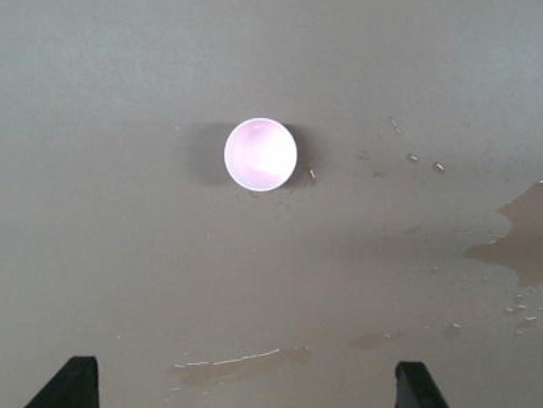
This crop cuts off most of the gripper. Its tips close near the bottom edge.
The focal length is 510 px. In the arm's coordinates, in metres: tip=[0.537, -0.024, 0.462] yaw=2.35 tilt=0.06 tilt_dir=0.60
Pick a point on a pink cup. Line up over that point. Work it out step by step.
Pink cup: at (260, 148)
Where the gripper would land: (276, 192)
Error right in the image ≈ -0.017 m
Error up in the image ≈ 0.055 m
Image right, in the arm's axes = (cos(yaw), sin(yaw)) = (cos(2.35), sin(2.35)) = (-0.703, 0.711)
Image up, in the arm's axes = (-sin(yaw), cos(yaw)) = (-0.711, -0.703)
Move = error right * image right + error up * image up = -0.017 * (-0.703, 0.711) + 0.055 * (-0.711, -0.703) = (-0.027, -0.051) m
Goal = tip + move = (0.537, -0.024) + (-0.027, -0.051) = (0.510, -0.075) m
Distance to move = sqrt((-0.027)^2 + (-0.051)^2) = 0.058 m
Lined up already (within 0.02 m)? 0.058 >= 0.02, so no
